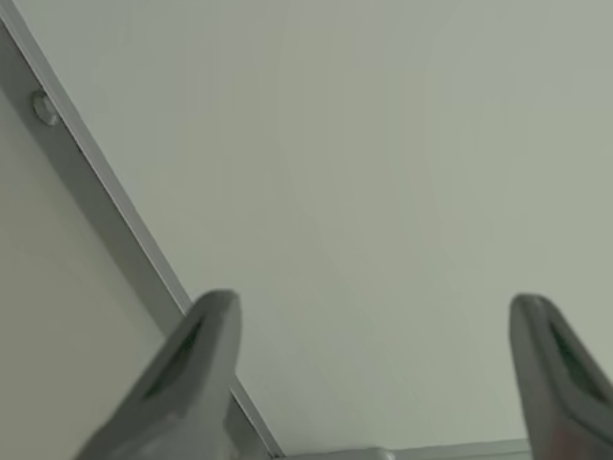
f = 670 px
The actual distance between the spot at (19, 90) and the spot at (516, 186) is close to 515 mm.
The spot at (516, 186) has a depth from the camera of 621 mm.
Measured from the camera, the spot at (19, 90) is 717 mm away.
The 3D distance between the spot at (331, 141) and the spot at (8, 64) comes to 347 mm.
In camera coordinates, the spot at (307, 64) has a depth of 594 mm.
Measured from the camera, the spot at (8, 64) is 710 mm away.
The direct distance between the spot at (307, 64) and the spot at (593, 47) works out to 239 mm.
The range from the camera to the spot at (331, 141) is 633 mm.
